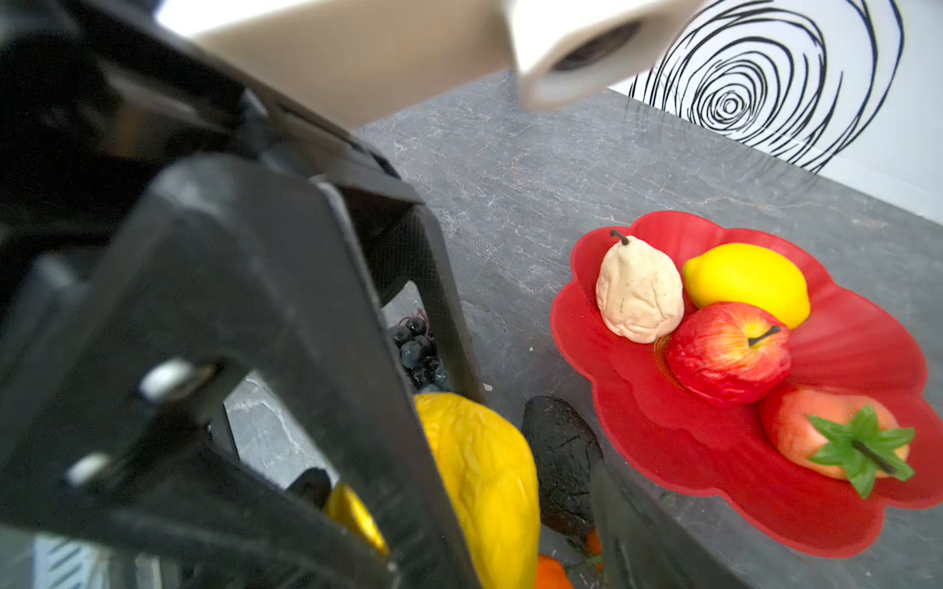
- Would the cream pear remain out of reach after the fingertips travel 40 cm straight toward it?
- no
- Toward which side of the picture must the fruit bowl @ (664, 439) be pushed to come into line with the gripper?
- left
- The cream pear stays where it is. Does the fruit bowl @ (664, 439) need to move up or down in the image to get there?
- up
